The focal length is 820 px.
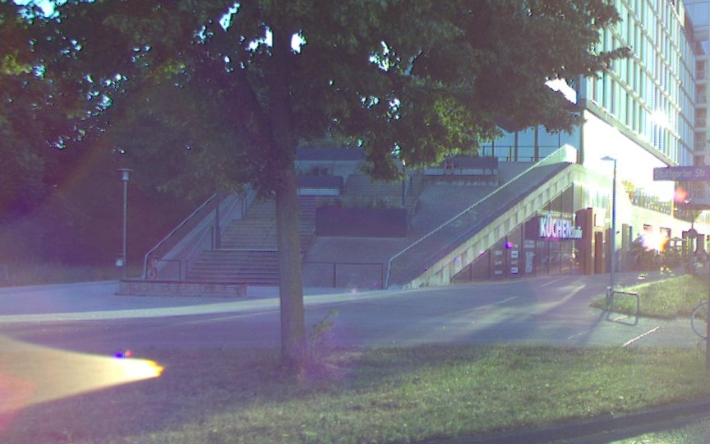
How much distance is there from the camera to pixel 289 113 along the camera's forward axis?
10975mm

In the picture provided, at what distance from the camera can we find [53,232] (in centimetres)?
5221

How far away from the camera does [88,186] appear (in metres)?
54.0

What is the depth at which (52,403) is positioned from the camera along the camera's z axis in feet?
27.6

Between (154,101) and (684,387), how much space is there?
7488 mm

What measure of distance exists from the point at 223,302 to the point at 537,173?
26218mm

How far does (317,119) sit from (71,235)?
4501 cm

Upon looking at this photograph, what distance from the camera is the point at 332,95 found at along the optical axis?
9.22m

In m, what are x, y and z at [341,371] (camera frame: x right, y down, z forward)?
(-0.17, 1.89, 10.63)

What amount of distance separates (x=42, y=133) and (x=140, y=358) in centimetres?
4594

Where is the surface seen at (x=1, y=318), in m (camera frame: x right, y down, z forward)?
(-7.10, 1.88, 16.72)

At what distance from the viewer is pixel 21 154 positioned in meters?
44.5

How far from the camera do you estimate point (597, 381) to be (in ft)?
30.4

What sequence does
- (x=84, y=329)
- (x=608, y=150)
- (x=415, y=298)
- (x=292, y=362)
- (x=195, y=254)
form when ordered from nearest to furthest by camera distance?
(x=292, y=362) → (x=84, y=329) → (x=415, y=298) → (x=608, y=150) → (x=195, y=254)

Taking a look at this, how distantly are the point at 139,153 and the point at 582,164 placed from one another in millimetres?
28310

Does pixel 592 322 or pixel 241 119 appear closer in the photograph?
pixel 241 119

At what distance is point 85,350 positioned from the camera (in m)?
12.5

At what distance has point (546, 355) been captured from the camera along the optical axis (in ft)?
40.5

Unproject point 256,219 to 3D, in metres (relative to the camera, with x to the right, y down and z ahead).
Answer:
(-4.35, -0.10, 36.89)

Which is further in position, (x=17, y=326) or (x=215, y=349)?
(x=17, y=326)

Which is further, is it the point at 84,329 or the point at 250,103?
the point at 84,329

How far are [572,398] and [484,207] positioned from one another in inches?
1203

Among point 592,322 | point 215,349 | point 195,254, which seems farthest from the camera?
point 195,254
